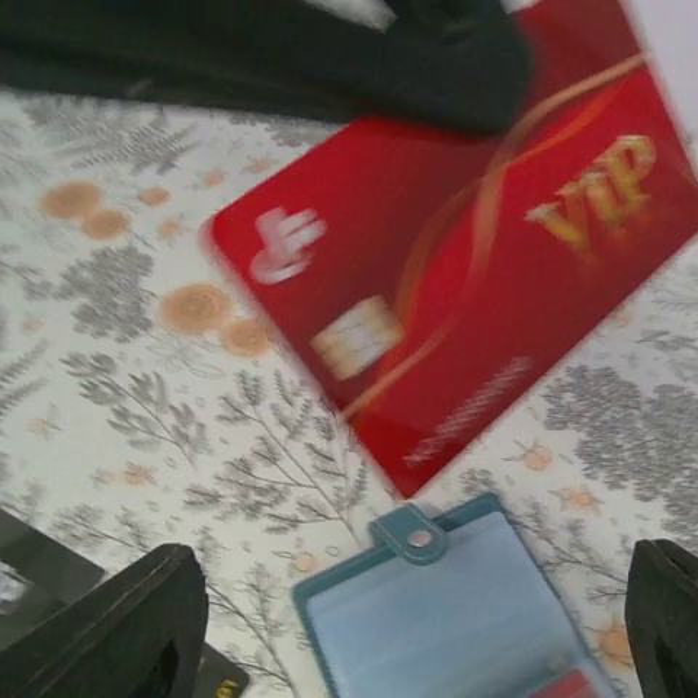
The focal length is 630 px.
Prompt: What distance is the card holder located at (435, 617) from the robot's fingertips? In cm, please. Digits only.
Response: 17.8

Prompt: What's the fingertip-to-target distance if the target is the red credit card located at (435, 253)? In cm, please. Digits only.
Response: 4.9

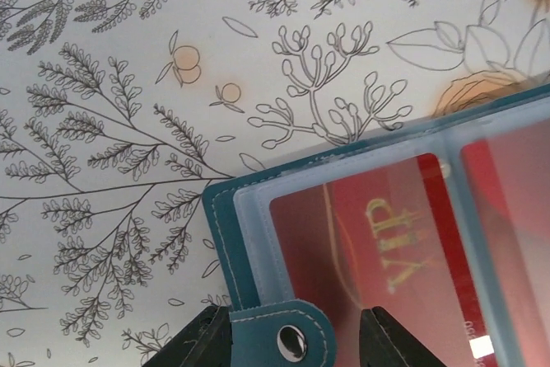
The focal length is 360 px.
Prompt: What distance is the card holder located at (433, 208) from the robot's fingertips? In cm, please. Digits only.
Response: 5.4

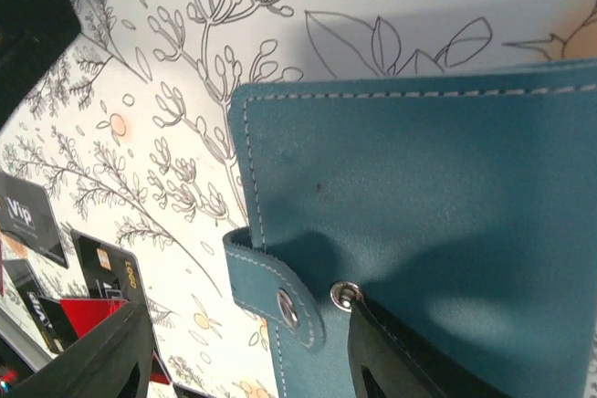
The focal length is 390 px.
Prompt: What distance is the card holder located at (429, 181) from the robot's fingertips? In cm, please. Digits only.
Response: 5.2

